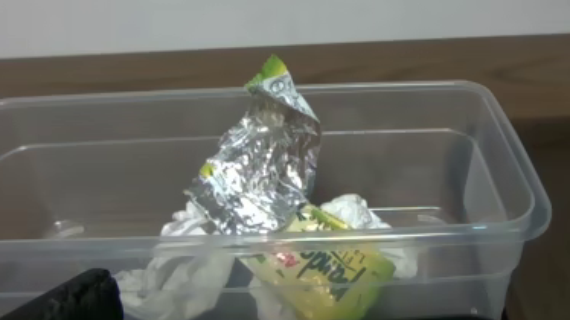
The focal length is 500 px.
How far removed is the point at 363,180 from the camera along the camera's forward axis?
33.5 centimetres

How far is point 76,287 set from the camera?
89mm

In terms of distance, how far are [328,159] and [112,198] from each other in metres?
0.155

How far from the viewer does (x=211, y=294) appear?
23.1 centimetres

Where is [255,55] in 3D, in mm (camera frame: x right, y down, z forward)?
(-34, -126, 598)

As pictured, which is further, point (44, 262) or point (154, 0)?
point (154, 0)

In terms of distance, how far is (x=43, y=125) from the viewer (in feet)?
1.102

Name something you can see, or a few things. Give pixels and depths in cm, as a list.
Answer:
- wrapper (256, 162): 29.2 cm
- tissue (185, 278): 22.4 cm

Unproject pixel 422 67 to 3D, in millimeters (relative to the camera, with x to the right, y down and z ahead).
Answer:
(153, -102, 529)

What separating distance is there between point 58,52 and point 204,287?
52.6 centimetres

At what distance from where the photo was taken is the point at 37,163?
1.145 ft

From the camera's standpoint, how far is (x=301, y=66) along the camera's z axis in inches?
22.16

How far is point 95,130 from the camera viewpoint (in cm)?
33.5

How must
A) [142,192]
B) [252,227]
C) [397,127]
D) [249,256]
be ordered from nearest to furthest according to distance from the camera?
[249,256]
[252,227]
[397,127]
[142,192]

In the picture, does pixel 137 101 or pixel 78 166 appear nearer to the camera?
pixel 137 101

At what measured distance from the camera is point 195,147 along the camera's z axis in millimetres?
336

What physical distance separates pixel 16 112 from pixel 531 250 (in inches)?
13.25

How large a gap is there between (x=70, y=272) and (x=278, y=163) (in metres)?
0.113
